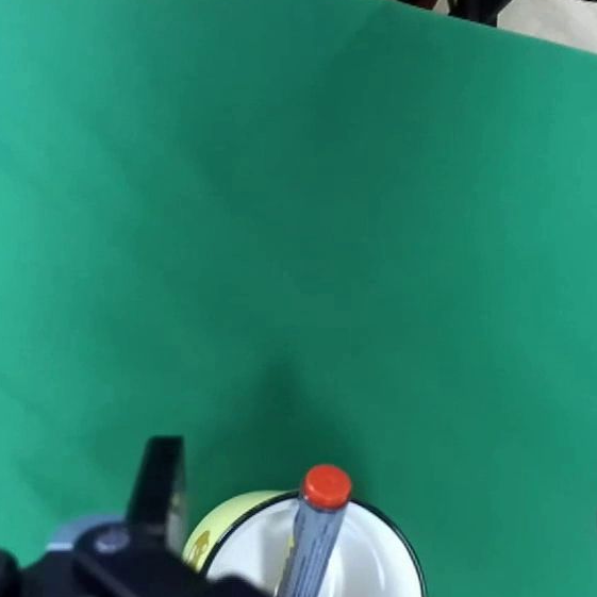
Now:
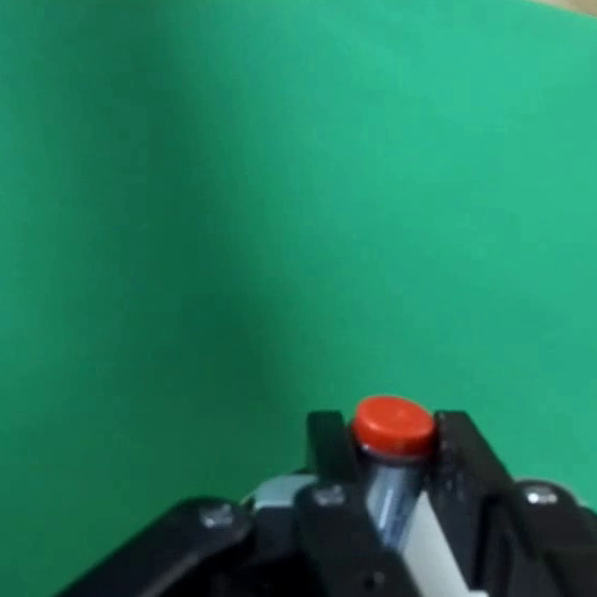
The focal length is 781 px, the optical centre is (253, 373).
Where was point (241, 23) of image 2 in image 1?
[394, 106]
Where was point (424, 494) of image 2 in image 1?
moved
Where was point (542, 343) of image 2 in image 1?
[577, 396]
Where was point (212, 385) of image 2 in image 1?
[303, 394]
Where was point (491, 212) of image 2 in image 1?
[569, 281]
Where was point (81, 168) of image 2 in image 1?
[246, 226]
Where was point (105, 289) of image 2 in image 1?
[245, 318]
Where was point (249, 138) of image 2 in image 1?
[376, 207]
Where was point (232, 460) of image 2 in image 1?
[305, 447]
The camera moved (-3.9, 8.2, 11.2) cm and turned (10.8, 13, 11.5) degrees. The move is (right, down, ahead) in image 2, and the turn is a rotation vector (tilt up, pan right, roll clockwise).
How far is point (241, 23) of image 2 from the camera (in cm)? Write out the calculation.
In image 1: (394, 106)
Lens distortion: small
Corrected for the turn = (394, 106) rotated by (-10.8, -13, -11.5) degrees = (175, 259)
Shift in y = 259 - 23 = 236 px
Pixels from centre = 259 - 373 = -114 px
Depth = (focal length * move down - pixels from centre * move ahead) / shift = (781 * 8.2 - (-114) * 11.2) / 236 = (6404.2 - (-1276.8)) / 236 = 7681 / 236 = 32.5 cm
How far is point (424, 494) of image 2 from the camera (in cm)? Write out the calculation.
In image 1: it moved, so can't triangulate
Estimated depth ≈ 17.0 cm
